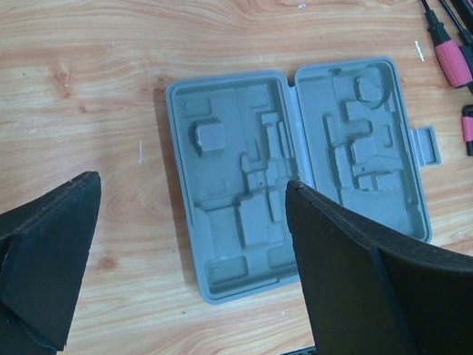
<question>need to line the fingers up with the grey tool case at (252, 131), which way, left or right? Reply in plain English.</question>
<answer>With respect to the fingers, the grey tool case at (252, 131) is located on the right.</answer>
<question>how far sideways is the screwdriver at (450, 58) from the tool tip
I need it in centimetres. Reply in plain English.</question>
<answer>To line the gripper up with the screwdriver at (450, 58), it needs to move 29.1 centimeters right.</answer>
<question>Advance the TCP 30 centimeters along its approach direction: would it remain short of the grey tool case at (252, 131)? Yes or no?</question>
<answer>no</answer>
